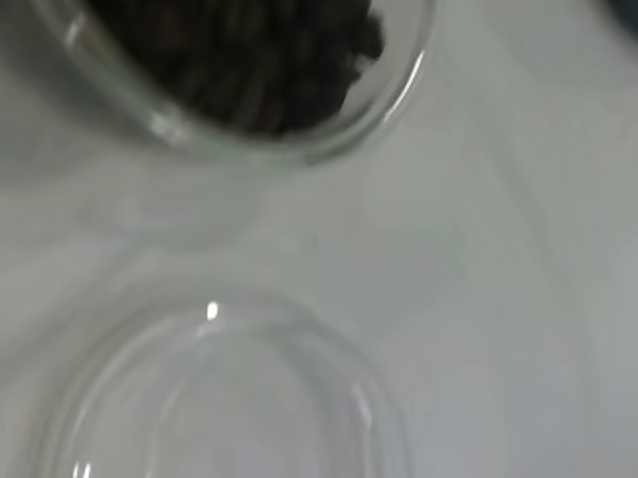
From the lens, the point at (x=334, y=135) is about 20.5 centimetres away.
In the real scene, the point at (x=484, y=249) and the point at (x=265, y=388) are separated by 8.9 centimetres, point to point.
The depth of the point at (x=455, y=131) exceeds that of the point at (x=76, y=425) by 8.6 centimetres.
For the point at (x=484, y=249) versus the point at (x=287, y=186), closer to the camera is the point at (x=287, y=186).
